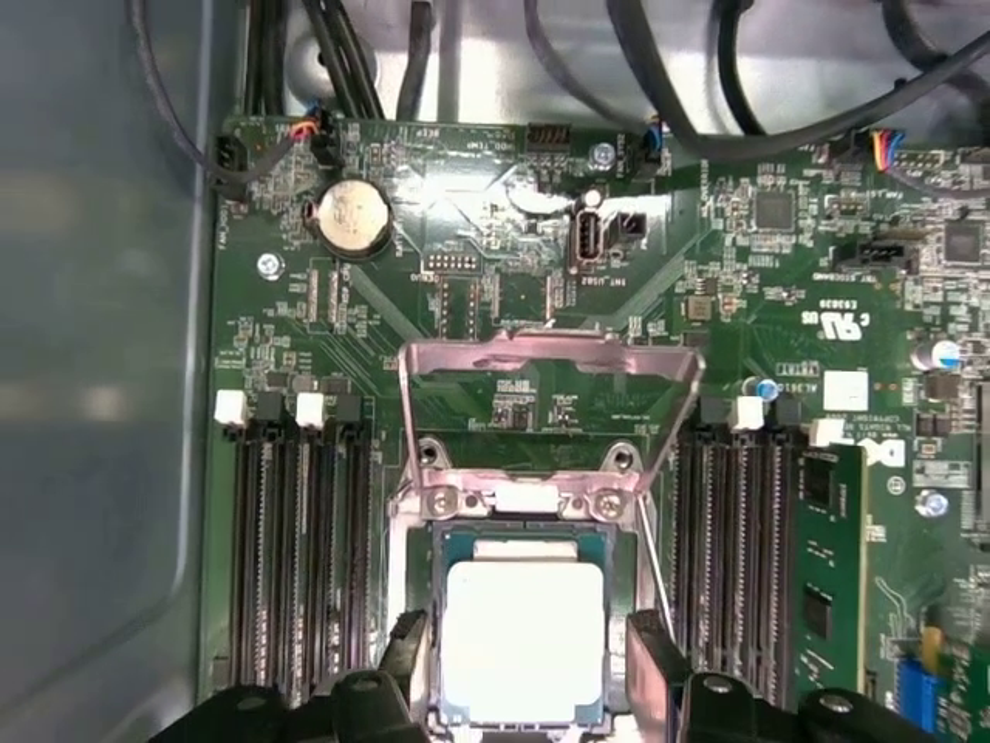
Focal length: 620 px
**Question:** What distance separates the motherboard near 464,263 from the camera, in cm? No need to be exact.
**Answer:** 18

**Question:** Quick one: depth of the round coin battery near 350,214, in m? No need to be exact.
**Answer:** 0.17

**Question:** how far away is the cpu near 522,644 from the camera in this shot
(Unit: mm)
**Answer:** 166

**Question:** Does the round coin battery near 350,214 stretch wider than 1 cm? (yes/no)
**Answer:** yes

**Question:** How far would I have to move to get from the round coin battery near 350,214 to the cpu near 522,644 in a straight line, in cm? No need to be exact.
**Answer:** 13

